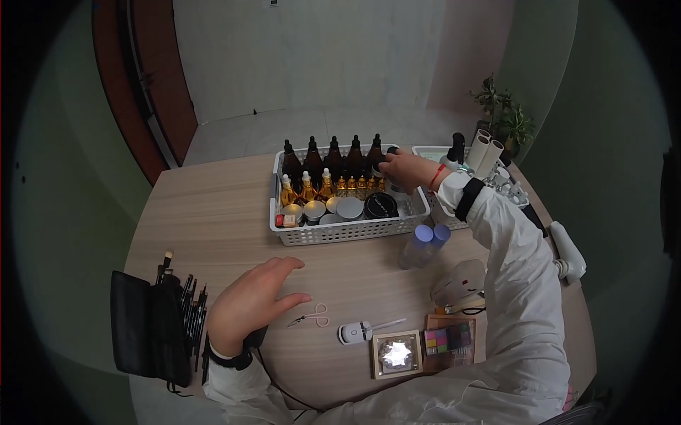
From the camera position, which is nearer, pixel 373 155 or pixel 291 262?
pixel 291 262

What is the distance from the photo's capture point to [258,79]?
2155mm

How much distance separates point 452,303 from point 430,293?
0.053 meters

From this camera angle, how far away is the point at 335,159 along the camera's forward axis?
20.83 inches

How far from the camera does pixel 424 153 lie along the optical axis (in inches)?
23.16

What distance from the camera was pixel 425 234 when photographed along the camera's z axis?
355 mm

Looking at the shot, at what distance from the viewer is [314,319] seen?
0.368 meters

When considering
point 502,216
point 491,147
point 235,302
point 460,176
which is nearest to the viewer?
point 235,302

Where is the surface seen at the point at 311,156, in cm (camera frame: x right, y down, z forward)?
(-8.5, -11.6, 53.1)

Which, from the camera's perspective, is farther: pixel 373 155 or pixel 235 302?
pixel 373 155

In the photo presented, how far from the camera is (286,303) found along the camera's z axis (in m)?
0.233

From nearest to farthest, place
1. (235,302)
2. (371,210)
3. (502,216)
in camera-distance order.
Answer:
(235,302) < (502,216) < (371,210)

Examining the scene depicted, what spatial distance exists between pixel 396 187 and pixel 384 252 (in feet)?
0.478

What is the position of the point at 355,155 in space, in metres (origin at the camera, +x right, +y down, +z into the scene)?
(0.023, -0.120, 0.538)

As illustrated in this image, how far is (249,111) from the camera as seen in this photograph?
231.0 cm

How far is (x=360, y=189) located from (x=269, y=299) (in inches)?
14.61

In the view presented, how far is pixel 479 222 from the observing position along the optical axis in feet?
0.890

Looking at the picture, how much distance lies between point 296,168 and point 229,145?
5.627 ft

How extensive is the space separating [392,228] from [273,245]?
26.9cm

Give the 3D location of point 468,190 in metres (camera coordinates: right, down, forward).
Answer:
(0.184, -0.019, 0.290)

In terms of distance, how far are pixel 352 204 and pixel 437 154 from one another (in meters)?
0.321

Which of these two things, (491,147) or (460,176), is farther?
(491,147)

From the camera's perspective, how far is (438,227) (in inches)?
14.30
